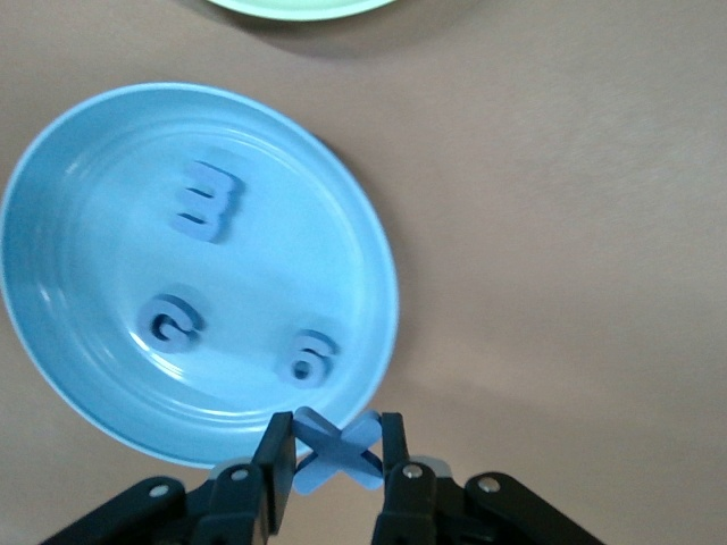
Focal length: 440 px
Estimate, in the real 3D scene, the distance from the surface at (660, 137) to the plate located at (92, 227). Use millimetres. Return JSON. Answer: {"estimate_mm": 281}
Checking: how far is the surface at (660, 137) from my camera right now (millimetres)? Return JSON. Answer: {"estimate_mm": 199}
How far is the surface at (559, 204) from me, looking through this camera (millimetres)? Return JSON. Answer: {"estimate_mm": 211}
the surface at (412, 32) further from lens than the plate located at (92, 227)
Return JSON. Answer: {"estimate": false}
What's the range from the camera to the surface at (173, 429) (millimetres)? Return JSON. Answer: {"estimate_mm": 248}
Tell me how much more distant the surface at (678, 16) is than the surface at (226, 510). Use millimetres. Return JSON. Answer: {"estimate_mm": 87}
